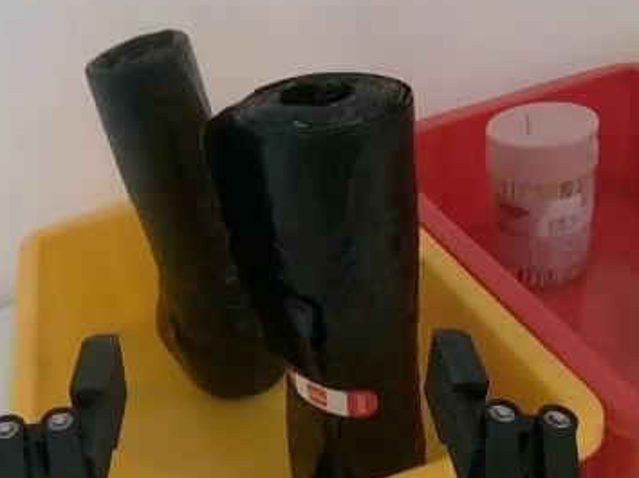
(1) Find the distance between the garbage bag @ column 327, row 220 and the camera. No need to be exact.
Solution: ~19 cm.
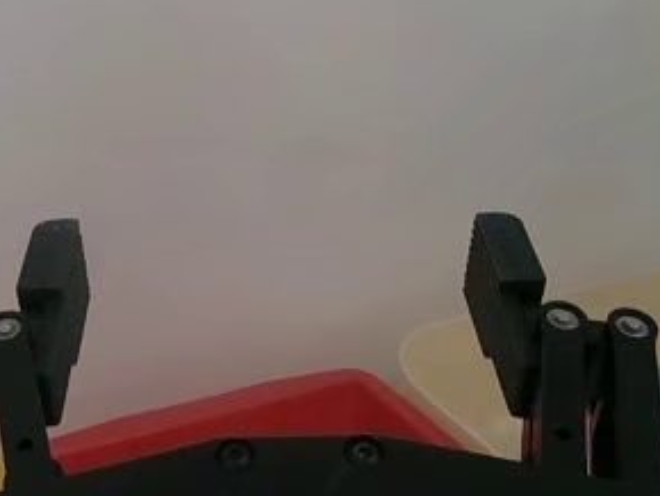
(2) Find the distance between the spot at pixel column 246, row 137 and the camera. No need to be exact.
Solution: ~43 cm.
